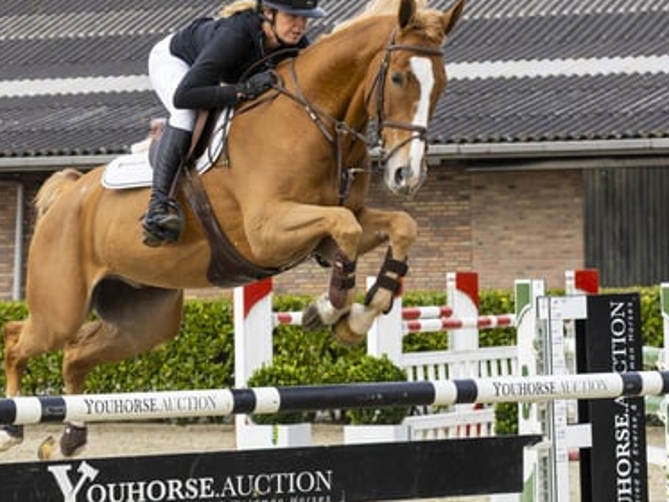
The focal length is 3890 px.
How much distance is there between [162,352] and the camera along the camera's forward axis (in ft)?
117

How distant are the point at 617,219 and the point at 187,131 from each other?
27.2 m

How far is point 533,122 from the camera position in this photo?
40.5 meters

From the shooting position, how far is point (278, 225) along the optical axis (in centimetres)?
1328

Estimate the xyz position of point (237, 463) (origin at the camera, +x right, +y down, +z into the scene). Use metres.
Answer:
(-0.35, 0.76, 13.95)

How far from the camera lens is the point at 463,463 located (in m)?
15.0

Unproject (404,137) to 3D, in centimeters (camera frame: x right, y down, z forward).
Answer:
(23, -37, 1282)

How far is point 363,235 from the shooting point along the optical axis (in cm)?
1355

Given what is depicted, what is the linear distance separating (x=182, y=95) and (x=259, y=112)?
0.29 meters

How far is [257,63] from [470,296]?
1255 centimetres

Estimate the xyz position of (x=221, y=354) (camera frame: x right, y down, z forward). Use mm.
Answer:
(-1030, 940, 35434)

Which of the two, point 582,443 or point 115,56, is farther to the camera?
point 115,56

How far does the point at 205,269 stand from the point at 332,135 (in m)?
0.79

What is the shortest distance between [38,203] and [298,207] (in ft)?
10.2

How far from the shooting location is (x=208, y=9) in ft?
159

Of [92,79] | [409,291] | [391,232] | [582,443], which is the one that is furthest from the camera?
[92,79]

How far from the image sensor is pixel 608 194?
41.2m

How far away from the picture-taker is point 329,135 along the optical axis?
44.7 ft

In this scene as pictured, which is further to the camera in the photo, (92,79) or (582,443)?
(92,79)

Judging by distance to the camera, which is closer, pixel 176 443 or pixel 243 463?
pixel 243 463

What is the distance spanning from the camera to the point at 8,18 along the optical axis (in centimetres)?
5146

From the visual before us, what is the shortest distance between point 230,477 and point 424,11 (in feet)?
6.08

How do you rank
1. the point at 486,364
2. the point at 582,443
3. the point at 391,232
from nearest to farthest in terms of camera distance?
the point at 391,232 < the point at 582,443 < the point at 486,364
